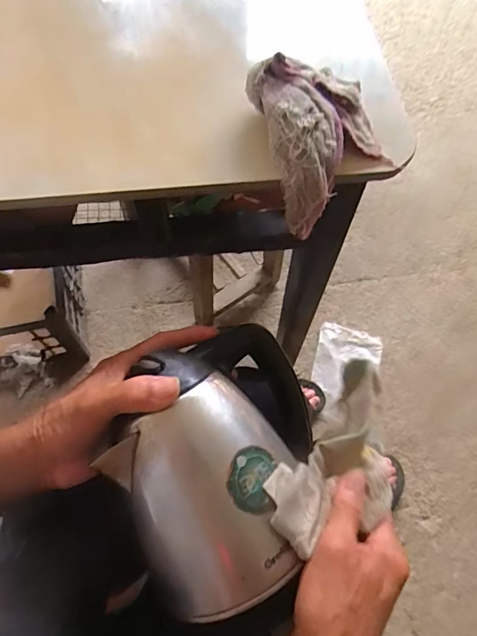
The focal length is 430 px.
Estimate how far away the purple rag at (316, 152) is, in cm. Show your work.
Opposite edges: (255, 64), (309, 236)
Real size ≈ 15.0 cm
Apparent size = √((309 - 255)² + (236 - 64)²) = 180 px
Depth = focal length × real size / apparent size = 430 × 15.0 / 180 = 35.8 cm
